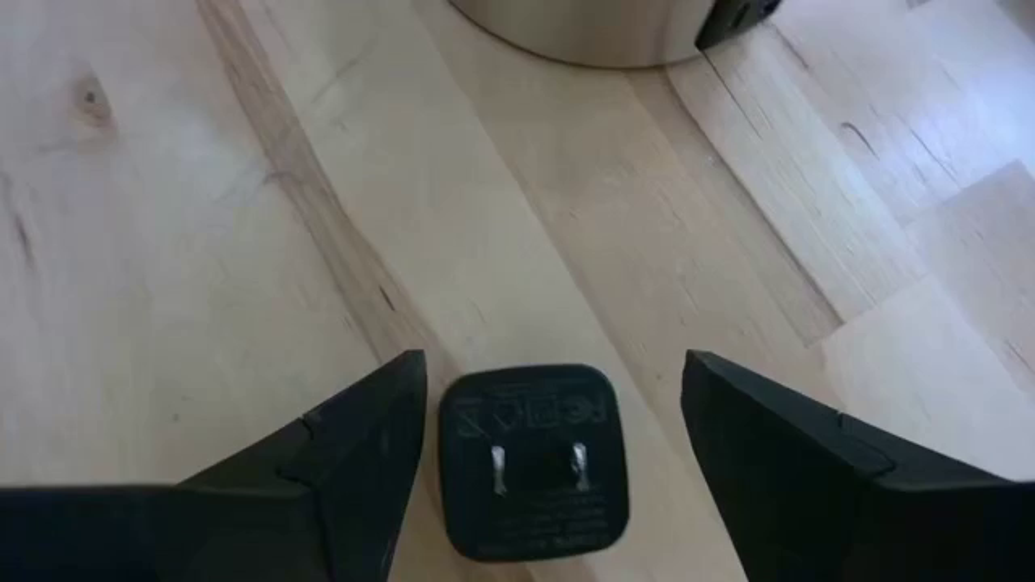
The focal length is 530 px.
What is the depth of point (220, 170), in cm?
14.0
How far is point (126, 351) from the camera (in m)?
0.128
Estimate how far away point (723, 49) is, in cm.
15.6
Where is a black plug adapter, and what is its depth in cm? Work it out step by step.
Position in the image: (529, 425)
Endpoints: (440, 472), (623, 454)
Span in pixels = √((623 - 440)² + (472 - 454)²) = 184 px
True span ≈ 3.2 cm
Distance = focal length × true span / span in pixels = 530 × 3.2 / 184 = 9.2 cm
